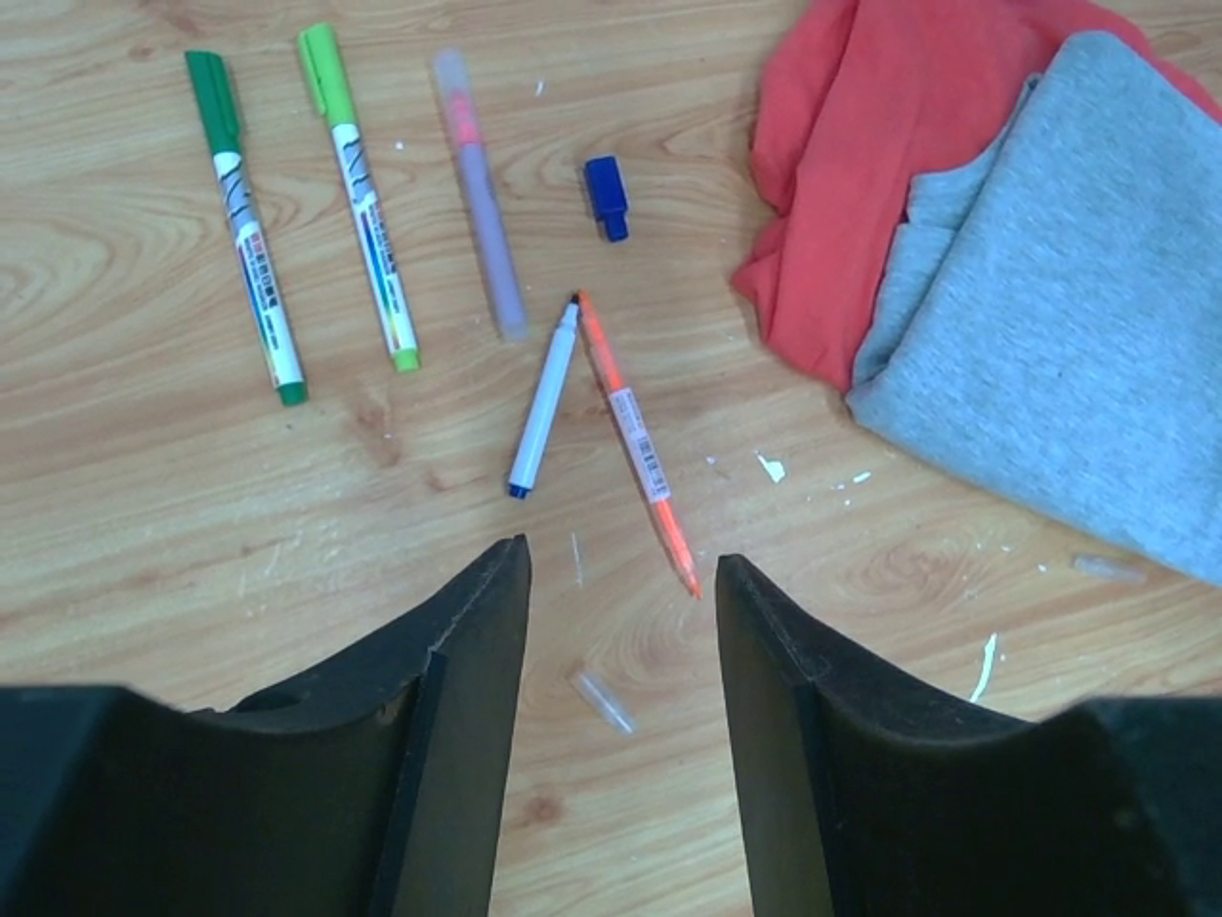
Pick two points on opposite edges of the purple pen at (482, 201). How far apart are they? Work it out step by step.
Real size ≈ 11.9 cm
Edge pixels: (446, 51), (515, 339)
Size in pixels = √((515 − 446)² + (339 − 51)²) = 296 px
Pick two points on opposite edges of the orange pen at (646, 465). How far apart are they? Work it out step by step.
Real size ≈ 13.7 cm
Edge pixels: (580, 294), (697, 596)
Size in pixels = √((697 − 580)² + (596 − 294)²) = 324 px
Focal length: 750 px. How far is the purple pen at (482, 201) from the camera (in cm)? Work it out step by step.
Distance = focal length × real size / size in pixels = 750 × 11.9 / 296 = 30.2 cm
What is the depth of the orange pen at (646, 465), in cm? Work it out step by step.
Distance = focal length × real size / size in pixels = 750 × 13.7 / 324 = 31.7 cm
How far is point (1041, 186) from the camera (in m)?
0.311
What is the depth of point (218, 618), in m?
0.287
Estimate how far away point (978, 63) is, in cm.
31.8
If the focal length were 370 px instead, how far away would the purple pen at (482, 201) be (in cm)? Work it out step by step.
Distance = focal length × real size / size in pixels = 370 × 11.9 / 296 = 14.9 cm
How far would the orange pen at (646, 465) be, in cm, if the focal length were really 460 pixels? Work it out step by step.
Distance = focal length × real size / size in pixels = 460 × 13.7 / 324 = 19.5 cm
